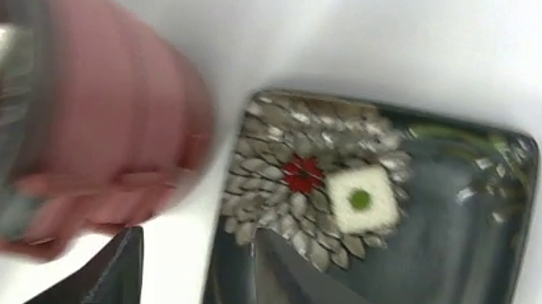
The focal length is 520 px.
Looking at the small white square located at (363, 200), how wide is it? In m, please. 0.039 metres
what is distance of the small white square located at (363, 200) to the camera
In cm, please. 33.4 centimetres
